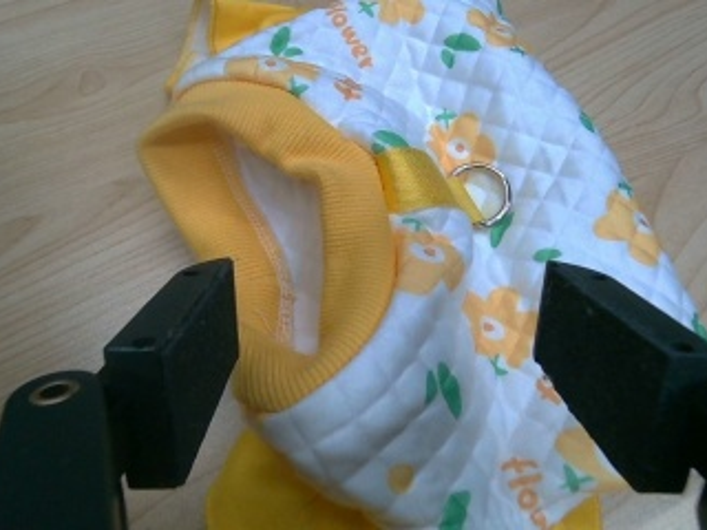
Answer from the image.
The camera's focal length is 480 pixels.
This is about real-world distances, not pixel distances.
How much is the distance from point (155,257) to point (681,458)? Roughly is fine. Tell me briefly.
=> About 16 cm.
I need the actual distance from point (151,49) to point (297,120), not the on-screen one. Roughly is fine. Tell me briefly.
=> roughly 11 cm
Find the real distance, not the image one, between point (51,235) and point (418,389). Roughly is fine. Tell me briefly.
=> That's roughly 14 cm.
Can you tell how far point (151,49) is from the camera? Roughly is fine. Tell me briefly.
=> It's about 21 cm away.
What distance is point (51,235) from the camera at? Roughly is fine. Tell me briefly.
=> Its depth is about 17 cm.
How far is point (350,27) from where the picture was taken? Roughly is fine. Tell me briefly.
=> I'd say 18 cm.
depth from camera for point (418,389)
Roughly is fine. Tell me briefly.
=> It's about 11 cm away.
